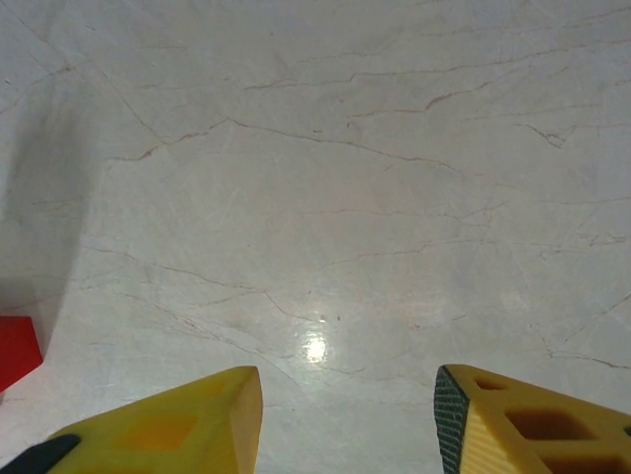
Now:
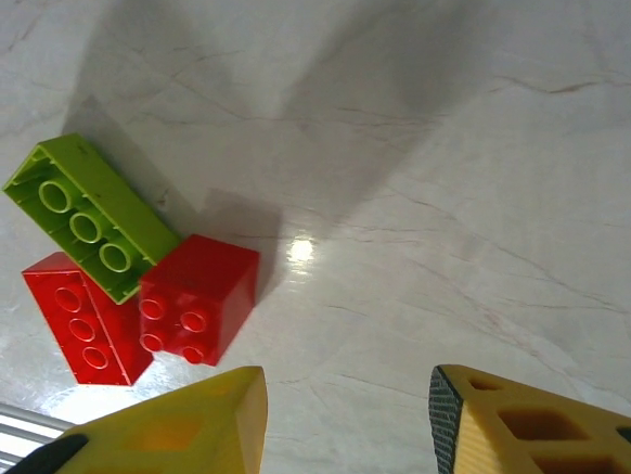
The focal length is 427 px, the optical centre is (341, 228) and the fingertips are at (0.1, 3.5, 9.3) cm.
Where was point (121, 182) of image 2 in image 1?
out of view
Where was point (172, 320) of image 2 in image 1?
out of view
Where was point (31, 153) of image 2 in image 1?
out of view
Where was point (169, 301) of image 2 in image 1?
out of view
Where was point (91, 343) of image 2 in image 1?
out of view
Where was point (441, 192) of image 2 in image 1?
[113, 240]
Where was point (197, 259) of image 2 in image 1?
out of view
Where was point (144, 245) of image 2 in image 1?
out of view
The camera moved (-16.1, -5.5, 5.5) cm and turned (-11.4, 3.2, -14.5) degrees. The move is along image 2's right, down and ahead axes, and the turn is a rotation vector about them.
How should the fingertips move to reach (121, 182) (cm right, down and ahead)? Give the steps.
Same point in image 1: out of view, so can't triangulate
Estimated depth ≈ 17.4 cm
Right of the camera = (x - centre x) · depth / focal length = (121 - 341) · 17.4 / 427 = -9.0 cm
Down from the camera = (y - centre y) · depth / focal length = (182 - 228) · 17.4 / 427 = -1.9 cm
From the fingertips = (right, down, depth) - fingertips = (-9.0, -1.9, 17.4) - (0.1, 3.5, 9.3) = (-9.1, -5.4, 8.1) cm
Would closing now pinch that exact spot? no
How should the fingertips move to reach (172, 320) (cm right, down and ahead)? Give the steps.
Same point in image 1: out of view, so can't triangulate
Estimated depth ≈ 15.3 cm
Right of the camera = (x - centre x) · depth / focal length = (172 - 341) · 15.3 / 427 = -6.1 cm
Down from the camera = (y - centre y) · depth / focal length = (320 - 228) · 15.3 / 427 = 3.3 cm
From the fingertips = (right, down, depth) - fingertips = (-6.1, 3.3, 15.3) - (0.1, 3.5, 9.3) = (-6.2, -0.2, 6.0) cm
Would closing now pinch that exact spot? no
